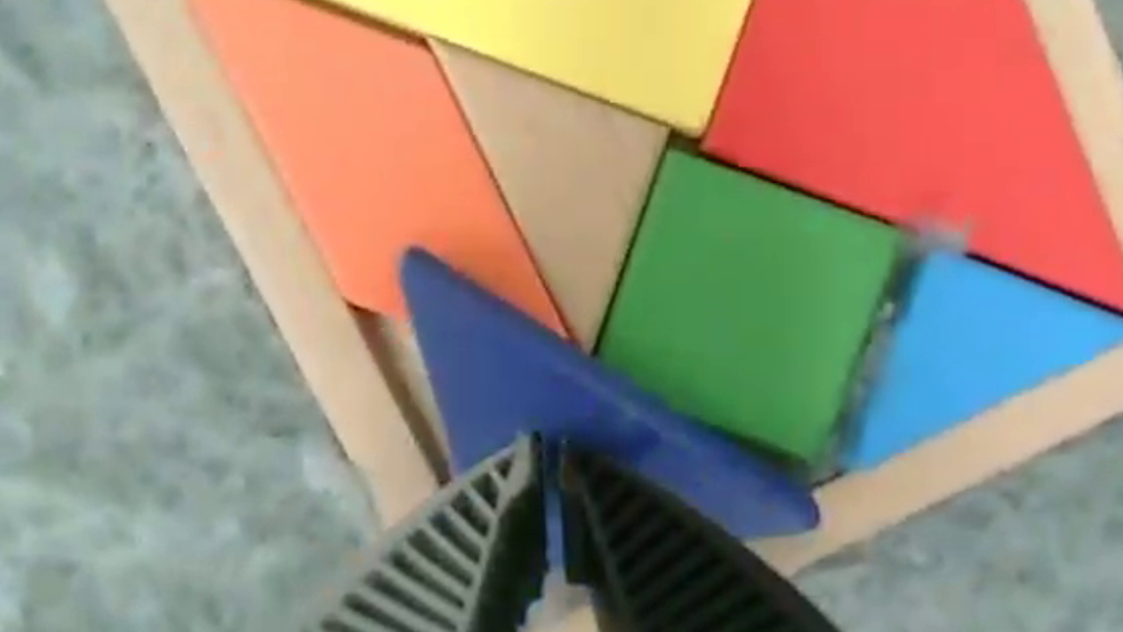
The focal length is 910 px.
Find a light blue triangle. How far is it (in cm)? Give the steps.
Location: (995, 341)
Edges: (921, 256), (994, 406)
Apparent size = sqrt((994 - 921)^2 + (406 - 256)^2) = 167 px
Real size ≈ 2.4 cm
Distance = focal length * real size / apparent size = 910 * 2.4 / 167 = 13.1 cm
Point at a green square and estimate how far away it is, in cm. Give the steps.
Location: (743, 300)
Edges: (626, 263), (862, 351)
Apparent size = sqrt((862 - 626)^2 + (351 - 263)^2) = 252 px
Real size ≈ 3.5 cm
Distance = focal length * real size / apparent size = 910 * 3.5 / 252 = 12.6 cm
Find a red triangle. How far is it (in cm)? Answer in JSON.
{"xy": [904, 97], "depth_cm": 12.5}
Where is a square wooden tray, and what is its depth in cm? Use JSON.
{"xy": [1045, 407], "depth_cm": 13.1}
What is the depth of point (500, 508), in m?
0.11
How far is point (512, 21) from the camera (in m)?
0.12
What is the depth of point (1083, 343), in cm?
13.0
